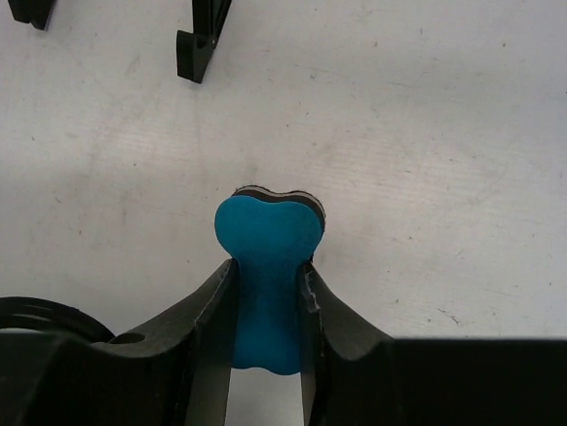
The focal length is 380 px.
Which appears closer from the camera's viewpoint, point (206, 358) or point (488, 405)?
point (488, 405)

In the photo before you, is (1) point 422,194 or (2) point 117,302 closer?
(1) point 422,194

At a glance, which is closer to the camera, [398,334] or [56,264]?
[398,334]

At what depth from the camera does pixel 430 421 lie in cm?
3.1

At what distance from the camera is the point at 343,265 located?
0.27 m

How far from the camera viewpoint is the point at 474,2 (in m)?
0.26

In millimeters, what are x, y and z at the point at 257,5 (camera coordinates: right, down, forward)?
(-19, -153, 284)

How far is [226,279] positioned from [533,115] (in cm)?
23.6

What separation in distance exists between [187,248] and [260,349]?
0.16m

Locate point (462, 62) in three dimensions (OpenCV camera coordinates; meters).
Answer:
(0.120, -0.100, 0.256)

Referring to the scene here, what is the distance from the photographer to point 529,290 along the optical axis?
0.24 meters

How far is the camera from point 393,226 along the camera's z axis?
10.26 inches

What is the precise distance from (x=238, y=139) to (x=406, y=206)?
0.425ft

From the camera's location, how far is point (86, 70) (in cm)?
31.0

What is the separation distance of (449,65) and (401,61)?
3.1cm

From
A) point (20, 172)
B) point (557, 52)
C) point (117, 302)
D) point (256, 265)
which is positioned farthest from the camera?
point (20, 172)

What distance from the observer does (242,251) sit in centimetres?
13.4

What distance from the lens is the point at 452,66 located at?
0.26 m

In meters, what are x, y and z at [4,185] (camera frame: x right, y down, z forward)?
(-0.237, -0.023, 0.322)

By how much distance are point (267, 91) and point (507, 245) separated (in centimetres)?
19.5

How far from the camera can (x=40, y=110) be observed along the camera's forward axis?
31.7cm

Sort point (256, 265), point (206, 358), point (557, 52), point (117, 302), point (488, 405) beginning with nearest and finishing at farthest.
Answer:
point (488, 405) < point (206, 358) < point (256, 265) < point (557, 52) < point (117, 302)

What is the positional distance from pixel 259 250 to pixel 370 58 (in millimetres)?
193
